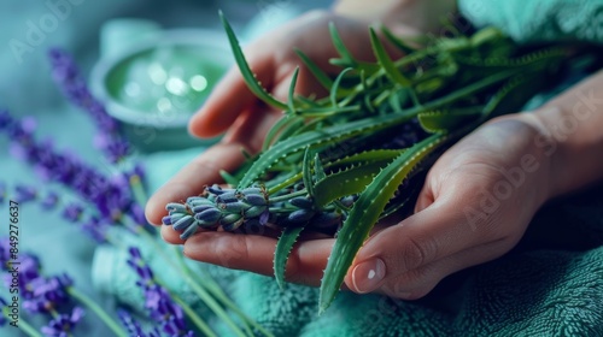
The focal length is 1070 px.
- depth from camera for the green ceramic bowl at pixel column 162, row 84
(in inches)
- 27.8in
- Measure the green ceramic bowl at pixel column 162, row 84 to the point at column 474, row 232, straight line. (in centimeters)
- 30.2cm
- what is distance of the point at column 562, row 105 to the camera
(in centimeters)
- 56.7cm
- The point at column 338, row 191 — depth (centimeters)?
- 46.7cm
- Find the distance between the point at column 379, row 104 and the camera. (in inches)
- 21.7in
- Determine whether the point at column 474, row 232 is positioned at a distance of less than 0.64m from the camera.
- yes
